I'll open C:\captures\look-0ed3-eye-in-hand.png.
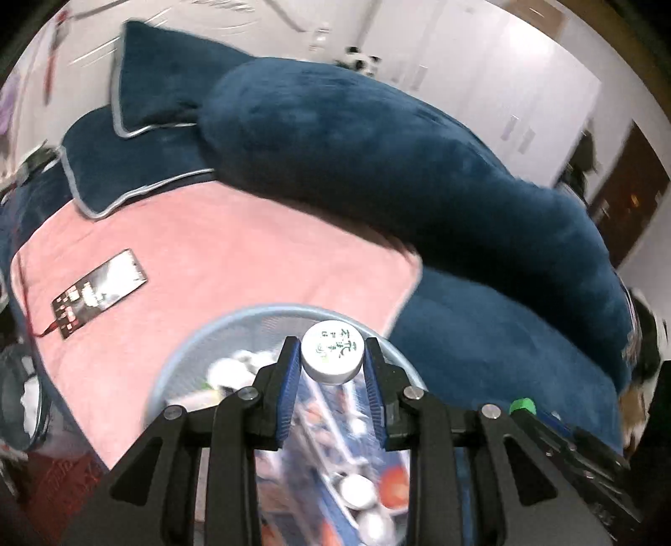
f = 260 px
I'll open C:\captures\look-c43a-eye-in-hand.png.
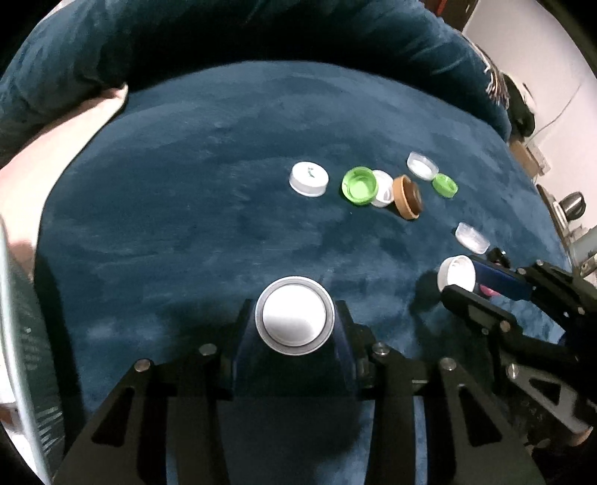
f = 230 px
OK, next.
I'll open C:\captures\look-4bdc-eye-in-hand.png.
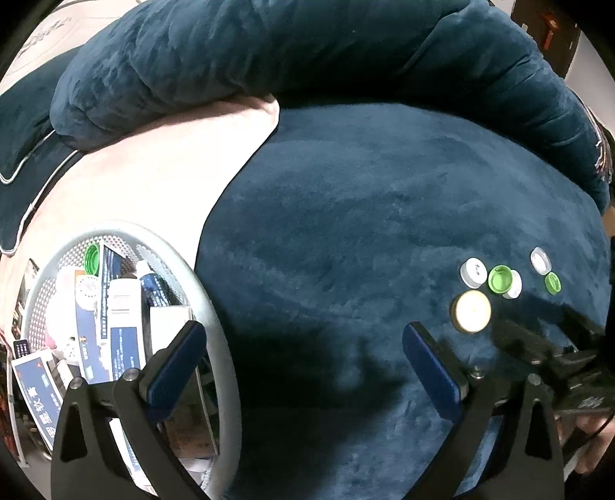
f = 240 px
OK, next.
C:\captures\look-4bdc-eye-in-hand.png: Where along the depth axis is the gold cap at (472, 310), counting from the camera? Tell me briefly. 0.171m or so.
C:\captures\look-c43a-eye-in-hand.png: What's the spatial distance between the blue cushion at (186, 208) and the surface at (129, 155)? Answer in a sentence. They're about 0.115m apart.
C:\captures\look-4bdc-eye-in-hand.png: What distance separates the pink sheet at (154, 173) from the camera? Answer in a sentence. It's roughly 0.274m from the lens.
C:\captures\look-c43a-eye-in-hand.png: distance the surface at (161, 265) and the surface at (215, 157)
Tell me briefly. Looks like 0.109m.
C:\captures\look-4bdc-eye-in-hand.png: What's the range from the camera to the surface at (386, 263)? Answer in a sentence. The depth is 0.213m.
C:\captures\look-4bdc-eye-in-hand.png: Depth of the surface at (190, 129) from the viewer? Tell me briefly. Estimated at 0.334m.
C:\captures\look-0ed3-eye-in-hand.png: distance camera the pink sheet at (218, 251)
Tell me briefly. Approximately 0.366m.
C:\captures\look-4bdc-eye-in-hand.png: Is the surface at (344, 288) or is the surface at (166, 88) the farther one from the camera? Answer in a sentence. I think the surface at (166, 88).
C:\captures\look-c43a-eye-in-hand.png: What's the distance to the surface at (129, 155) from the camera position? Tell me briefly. Estimated at 0.177m.
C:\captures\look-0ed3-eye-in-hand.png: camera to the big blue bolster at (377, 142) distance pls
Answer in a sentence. That's 0.429m.
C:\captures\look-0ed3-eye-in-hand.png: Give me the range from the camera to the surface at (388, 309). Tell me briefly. Approximately 0.401m.
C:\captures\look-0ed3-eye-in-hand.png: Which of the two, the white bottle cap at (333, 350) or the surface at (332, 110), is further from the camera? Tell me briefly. the surface at (332, 110)
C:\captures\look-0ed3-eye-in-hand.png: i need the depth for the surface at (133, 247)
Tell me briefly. About 0.298m from the camera.
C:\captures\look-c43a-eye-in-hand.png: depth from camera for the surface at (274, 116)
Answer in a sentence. I'd say 0.241m.
